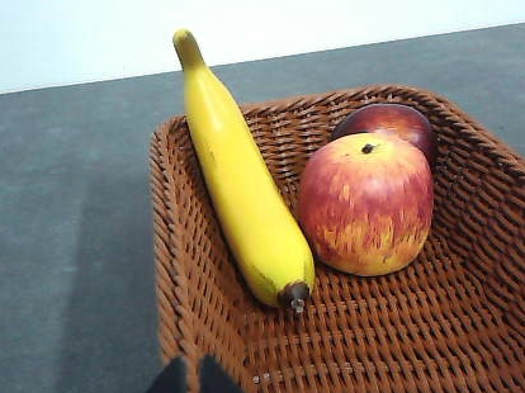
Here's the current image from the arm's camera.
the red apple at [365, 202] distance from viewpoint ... 282 mm.
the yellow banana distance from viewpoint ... 280 mm.
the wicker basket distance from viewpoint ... 260 mm.
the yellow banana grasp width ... 37 mm.
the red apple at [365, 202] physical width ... 67 mm.
